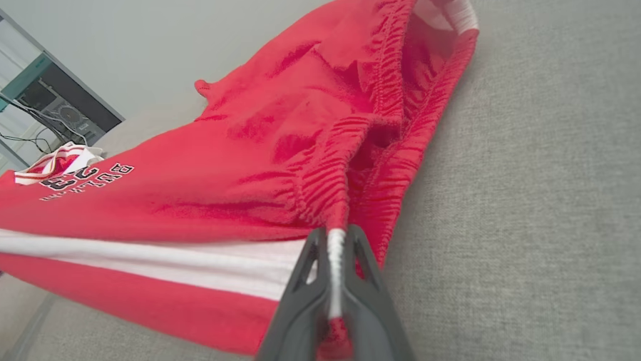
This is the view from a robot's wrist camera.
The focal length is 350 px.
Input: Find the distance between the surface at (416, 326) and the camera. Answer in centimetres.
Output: 12.4 cm
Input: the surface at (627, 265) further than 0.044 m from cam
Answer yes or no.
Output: yes
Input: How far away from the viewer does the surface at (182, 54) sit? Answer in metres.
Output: 0.785 m
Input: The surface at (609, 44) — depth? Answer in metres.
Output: 0.167 m
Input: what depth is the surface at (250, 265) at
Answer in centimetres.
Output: 13.4 cm
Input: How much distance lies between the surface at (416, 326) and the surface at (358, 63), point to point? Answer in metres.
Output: 0.124 m
